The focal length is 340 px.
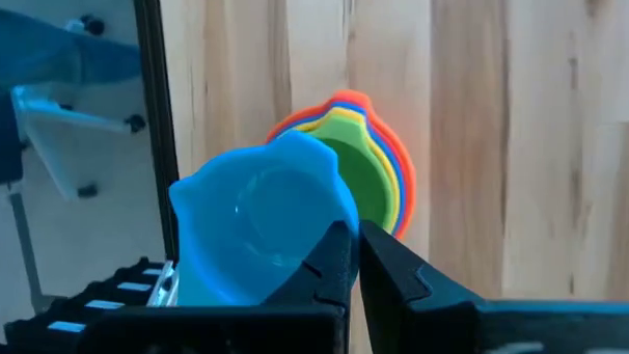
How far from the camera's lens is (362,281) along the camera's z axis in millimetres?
90

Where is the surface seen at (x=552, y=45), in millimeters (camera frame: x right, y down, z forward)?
(130, -72, 179)

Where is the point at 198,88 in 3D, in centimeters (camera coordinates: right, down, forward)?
(-8.3, -6.3, 24.4)

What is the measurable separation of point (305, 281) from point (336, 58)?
176mm

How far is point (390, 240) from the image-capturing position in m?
0.088

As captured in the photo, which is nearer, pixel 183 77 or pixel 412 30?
pixel 412 30

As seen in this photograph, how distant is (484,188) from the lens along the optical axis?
0.201 m

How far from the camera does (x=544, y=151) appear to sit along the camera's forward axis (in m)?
0.189

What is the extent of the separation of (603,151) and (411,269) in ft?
0.591

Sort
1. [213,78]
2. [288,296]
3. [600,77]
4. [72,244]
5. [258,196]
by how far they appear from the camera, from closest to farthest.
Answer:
[288,296] → [258,196] → [600,77] → [213,78] → [72,244]

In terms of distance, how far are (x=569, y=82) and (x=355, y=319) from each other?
0.199 meters

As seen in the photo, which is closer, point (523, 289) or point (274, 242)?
point (274, 242)

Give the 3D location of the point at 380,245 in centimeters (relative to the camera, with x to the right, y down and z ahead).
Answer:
(1.7, 1.7, 8.5)

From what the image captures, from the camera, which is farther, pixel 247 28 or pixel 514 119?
pixel 247 28

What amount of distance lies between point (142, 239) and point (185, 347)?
3.505ft

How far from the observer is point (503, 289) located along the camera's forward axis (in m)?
0.207

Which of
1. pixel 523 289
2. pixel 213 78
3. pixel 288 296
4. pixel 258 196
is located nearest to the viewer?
pixel 288 296

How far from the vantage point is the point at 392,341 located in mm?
66

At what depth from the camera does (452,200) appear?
20.7 centimetres

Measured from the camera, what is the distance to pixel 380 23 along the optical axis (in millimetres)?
202

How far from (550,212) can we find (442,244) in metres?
0.064

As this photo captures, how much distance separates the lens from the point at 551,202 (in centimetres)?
19.2

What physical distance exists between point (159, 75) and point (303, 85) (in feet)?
0.369
